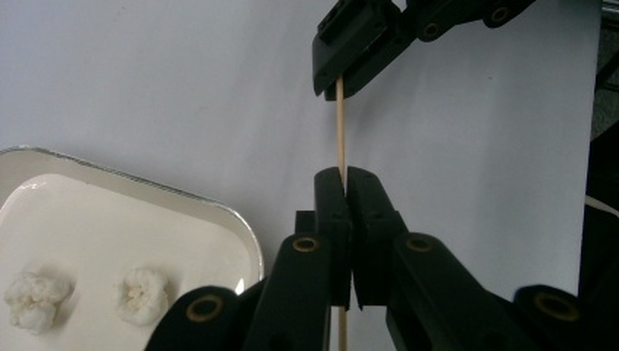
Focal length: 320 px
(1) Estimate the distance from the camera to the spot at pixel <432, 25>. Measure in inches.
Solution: 4.4
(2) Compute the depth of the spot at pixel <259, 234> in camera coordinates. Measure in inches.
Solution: 5.9
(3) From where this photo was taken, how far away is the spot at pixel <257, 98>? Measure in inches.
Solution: 6.6
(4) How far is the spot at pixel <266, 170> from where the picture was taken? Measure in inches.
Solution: 6.2
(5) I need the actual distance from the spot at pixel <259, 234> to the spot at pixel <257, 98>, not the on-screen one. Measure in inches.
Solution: 2.8
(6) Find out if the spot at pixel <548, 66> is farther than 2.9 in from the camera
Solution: yes
